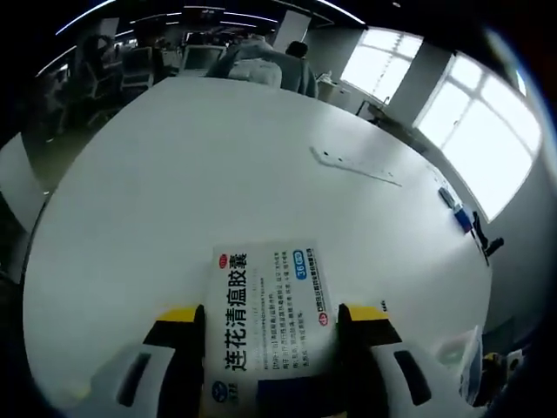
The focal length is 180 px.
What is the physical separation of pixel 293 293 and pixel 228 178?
6.62 inches

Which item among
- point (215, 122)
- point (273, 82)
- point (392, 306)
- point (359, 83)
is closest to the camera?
point (392, 306)

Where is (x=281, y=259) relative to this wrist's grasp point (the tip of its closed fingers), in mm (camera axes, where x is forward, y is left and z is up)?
(-7, -6, 27)

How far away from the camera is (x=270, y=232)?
0.190 metres

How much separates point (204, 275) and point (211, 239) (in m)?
0.036

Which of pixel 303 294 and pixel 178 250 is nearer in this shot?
pixel 303 294

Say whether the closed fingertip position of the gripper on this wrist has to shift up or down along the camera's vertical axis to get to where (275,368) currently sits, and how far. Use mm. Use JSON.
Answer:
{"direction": "down", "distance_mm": 23}

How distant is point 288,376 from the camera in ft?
0.223

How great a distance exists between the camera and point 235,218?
0.187m

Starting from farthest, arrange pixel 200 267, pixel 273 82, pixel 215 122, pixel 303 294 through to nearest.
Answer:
pixel 273 82 → pixel 215 122 → pixel 200 267 → pixel 303 294

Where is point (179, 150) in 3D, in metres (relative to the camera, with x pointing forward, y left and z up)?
(0.226, 0.141, 0.105)

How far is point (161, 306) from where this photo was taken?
11.4 centimetres

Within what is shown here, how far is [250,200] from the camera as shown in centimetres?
20.9

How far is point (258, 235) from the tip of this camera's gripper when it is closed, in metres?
0.072

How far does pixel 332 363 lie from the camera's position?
72mm

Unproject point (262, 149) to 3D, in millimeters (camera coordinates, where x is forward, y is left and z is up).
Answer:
(284, 23, 120)

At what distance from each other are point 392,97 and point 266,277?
9.652 feet

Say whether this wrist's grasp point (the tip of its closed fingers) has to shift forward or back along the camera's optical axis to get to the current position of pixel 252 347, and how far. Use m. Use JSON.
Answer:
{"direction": "back", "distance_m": 0.045}

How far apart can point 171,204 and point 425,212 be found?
0.567 m

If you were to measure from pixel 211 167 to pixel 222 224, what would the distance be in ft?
0.299

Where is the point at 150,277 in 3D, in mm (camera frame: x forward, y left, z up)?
(124, 106, -46)

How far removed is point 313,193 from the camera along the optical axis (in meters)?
0.254

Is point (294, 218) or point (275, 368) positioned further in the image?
point (294, 218)

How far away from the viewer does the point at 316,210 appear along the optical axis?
0.771 ft

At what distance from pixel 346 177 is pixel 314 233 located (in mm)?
171

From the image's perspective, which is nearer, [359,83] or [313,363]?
[313,363]

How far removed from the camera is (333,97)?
2319 millimetres
